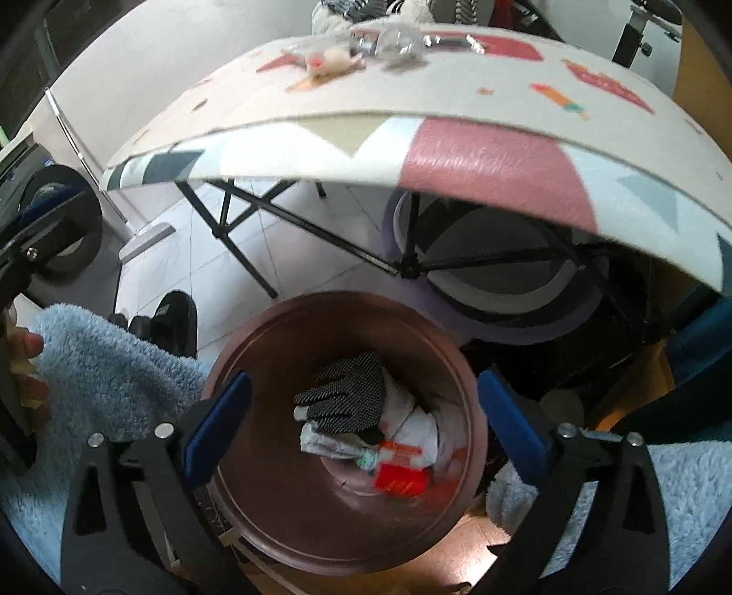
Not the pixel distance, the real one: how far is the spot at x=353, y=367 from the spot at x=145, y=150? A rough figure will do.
38 centimetres.
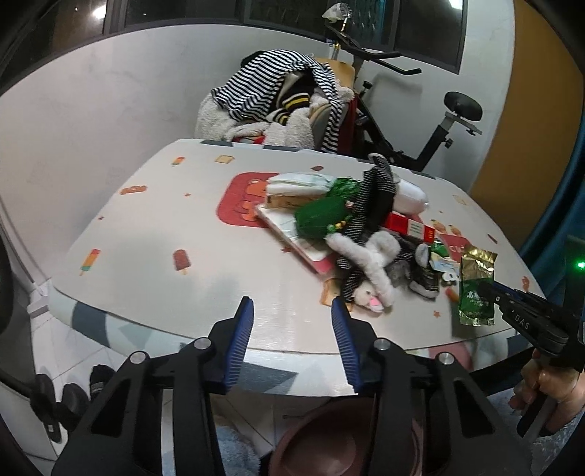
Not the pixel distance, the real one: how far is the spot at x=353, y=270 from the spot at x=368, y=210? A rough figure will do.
9 centimetres.
